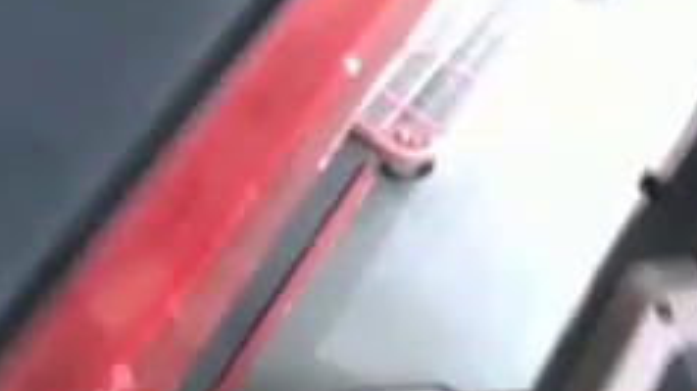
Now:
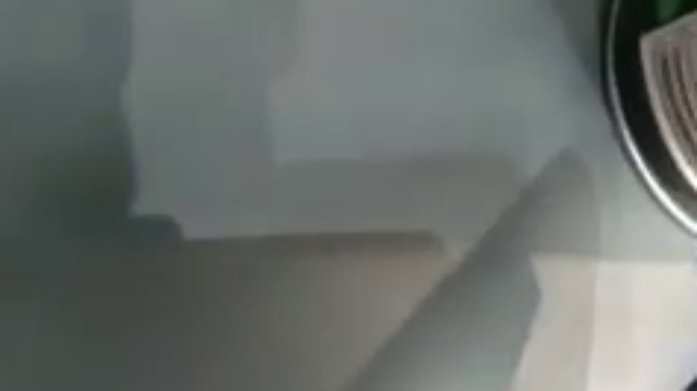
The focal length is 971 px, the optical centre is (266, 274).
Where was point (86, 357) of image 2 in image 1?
out of view
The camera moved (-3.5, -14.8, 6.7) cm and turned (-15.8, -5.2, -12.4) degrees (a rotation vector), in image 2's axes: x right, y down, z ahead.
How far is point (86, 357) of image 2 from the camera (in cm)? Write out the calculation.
In image 1: out of view, so can't triangulate
Estimated depth ~ 14.4 cm
